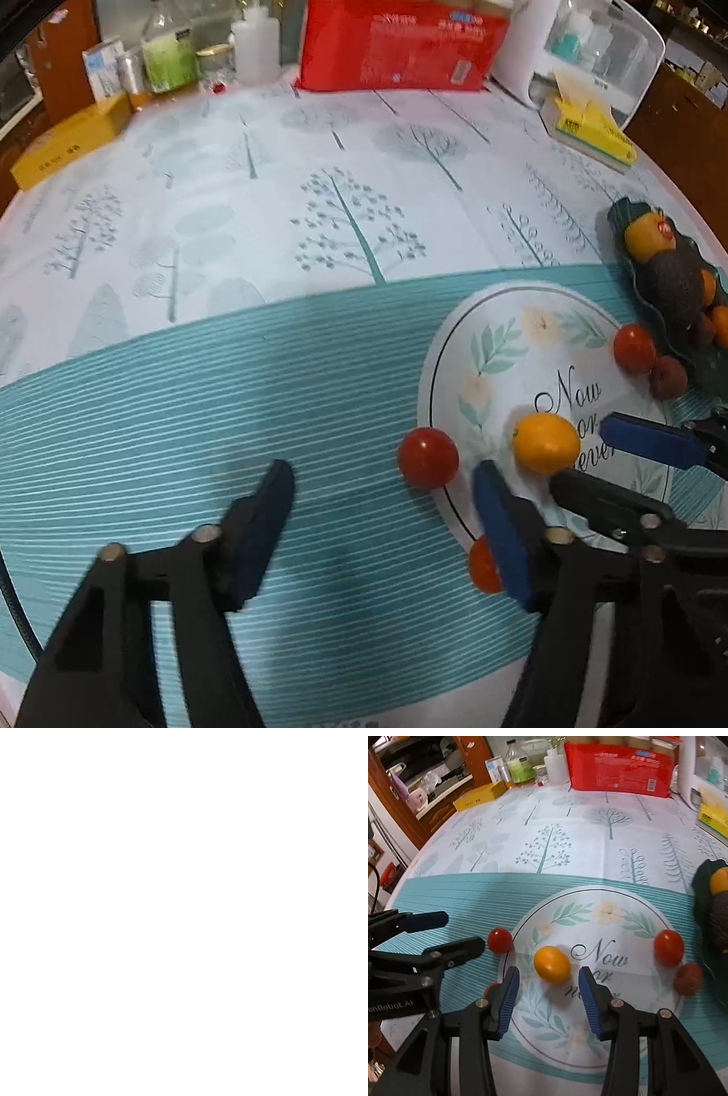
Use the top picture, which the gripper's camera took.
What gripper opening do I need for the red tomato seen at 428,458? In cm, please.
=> ~2.7 cm
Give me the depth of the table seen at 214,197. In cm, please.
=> ~21.8 cm
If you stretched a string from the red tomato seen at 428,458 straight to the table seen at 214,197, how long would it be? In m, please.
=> ~0.243 m
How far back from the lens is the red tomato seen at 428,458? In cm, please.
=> ~14.1 cm
